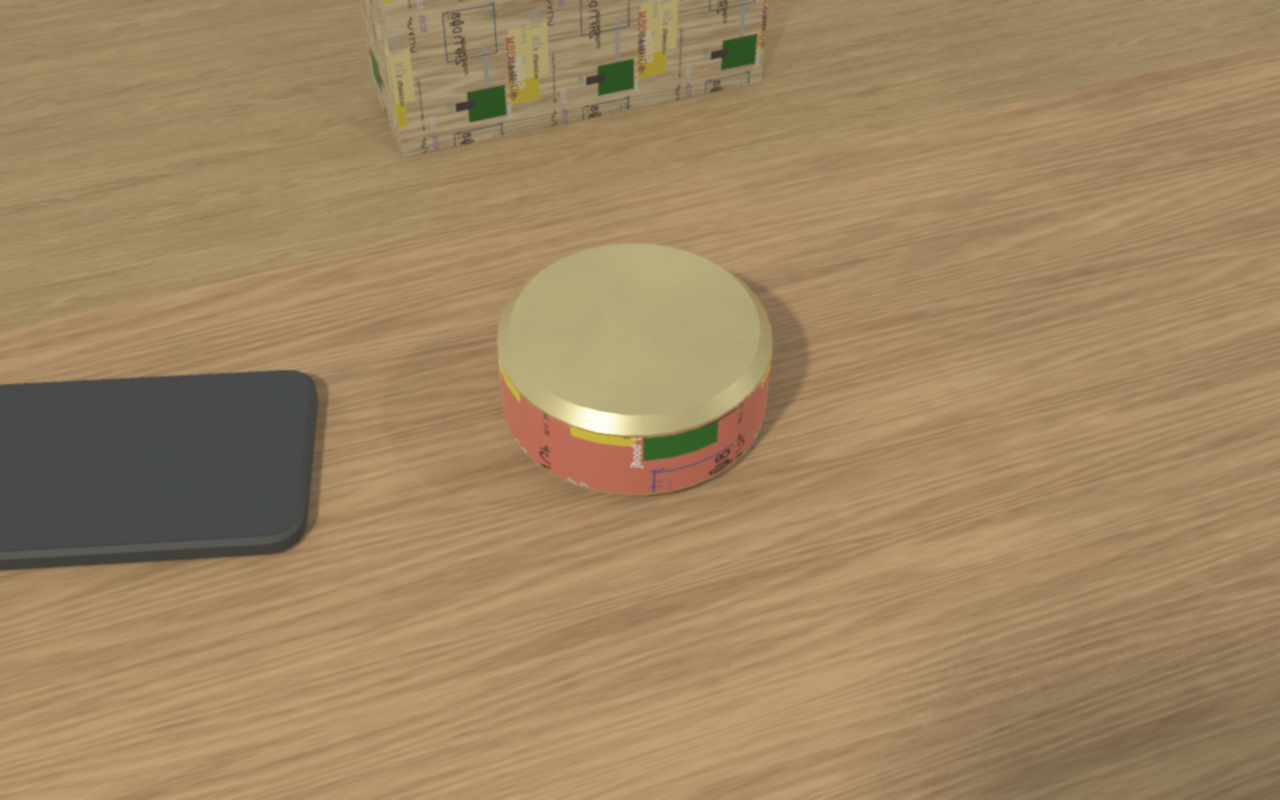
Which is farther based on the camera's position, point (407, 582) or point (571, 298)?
point (571, 298)

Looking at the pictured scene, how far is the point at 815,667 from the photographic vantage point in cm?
40.5

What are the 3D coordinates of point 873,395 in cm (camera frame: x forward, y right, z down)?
(47.8, 7.6, -0.1)

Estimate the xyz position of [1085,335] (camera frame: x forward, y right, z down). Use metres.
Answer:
(0.499, 0.152, -0.022)

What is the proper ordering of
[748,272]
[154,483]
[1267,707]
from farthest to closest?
[748,272] → [154,483] → [1267,707]

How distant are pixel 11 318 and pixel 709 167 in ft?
2.569

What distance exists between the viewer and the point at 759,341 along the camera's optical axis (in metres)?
0.445

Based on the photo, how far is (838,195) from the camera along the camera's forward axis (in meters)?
0.550

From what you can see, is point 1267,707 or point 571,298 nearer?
point 1267,707

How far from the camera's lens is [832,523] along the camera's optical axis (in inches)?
17.35

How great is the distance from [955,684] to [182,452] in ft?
0.784

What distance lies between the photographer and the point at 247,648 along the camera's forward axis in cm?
40.7

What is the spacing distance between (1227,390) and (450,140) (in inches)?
52.91

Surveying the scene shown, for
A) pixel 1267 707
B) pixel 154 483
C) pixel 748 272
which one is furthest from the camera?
pixel 748 272

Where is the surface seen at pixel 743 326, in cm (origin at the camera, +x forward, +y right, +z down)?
(44.9, 3.2, -2.3)

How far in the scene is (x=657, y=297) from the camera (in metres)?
0.458

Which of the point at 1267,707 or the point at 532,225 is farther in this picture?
the point at 532,225

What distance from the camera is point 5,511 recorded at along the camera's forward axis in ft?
1.410

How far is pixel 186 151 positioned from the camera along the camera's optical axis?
5.659 feet

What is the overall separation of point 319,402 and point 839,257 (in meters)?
0.190

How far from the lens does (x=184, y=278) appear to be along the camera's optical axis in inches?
61.80

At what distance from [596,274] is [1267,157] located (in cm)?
28.4

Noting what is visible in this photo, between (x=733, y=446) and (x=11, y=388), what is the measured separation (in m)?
0.229
